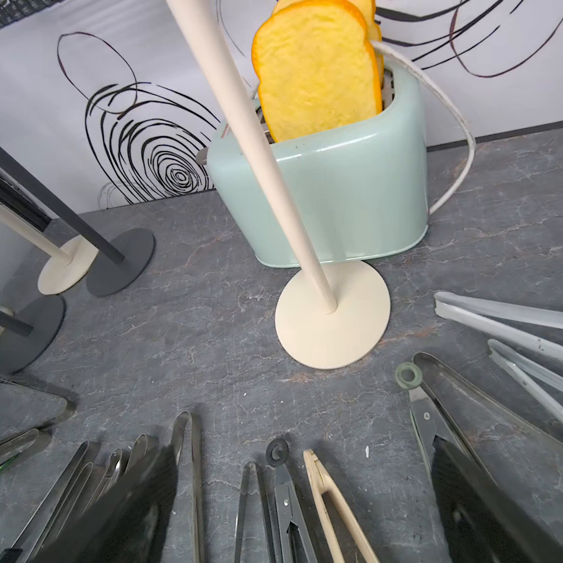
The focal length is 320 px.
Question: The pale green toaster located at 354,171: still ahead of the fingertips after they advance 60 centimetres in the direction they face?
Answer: No.

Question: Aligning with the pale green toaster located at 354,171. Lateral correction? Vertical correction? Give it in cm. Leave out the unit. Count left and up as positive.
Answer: -4.5, 4.3

